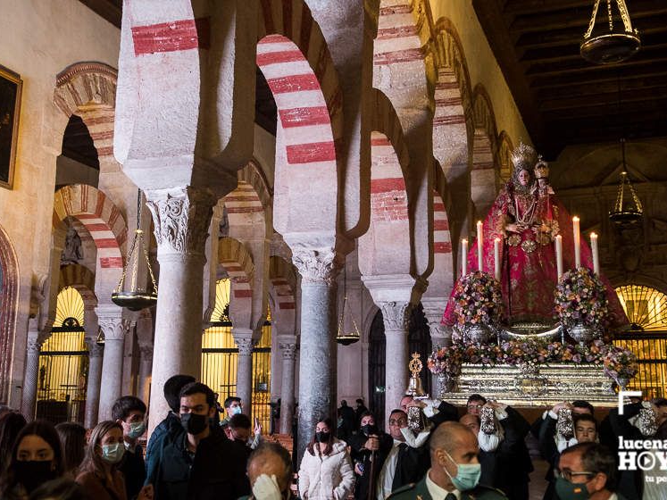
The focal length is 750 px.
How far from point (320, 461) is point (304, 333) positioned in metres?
1.73

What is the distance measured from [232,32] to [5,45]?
16.3ft

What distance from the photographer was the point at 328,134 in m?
6.28

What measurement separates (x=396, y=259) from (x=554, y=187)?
1044 cm

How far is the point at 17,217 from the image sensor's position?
848 centimetres

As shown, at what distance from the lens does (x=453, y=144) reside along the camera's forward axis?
11201 mm

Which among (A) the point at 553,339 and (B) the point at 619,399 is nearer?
(B) the point at 619,399

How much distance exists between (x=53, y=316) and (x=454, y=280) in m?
5.61

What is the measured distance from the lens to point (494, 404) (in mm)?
4615

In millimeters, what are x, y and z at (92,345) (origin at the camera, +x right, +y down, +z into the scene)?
(-5090, 2027, 15811)

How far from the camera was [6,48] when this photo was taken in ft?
27.9

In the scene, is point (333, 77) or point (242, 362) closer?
point (333, 77)

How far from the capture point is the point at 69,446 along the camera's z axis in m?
2.71

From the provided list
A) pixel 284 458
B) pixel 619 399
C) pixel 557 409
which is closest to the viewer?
pixel 284 458

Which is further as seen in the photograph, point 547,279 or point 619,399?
point 547,279

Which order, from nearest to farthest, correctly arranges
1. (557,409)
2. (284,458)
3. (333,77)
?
(284,458)
(557,409)
(333,77)

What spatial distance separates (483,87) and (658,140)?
22.6ft

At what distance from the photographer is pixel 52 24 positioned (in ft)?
30.4

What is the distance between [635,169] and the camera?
1735cm

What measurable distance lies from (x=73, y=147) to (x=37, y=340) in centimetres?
556

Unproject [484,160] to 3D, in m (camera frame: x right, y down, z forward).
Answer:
(2.58, -1.53, 12.72)

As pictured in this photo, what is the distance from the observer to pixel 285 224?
6.49 m

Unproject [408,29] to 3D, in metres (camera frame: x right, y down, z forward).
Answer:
(0.91, -2.69, 9.06)
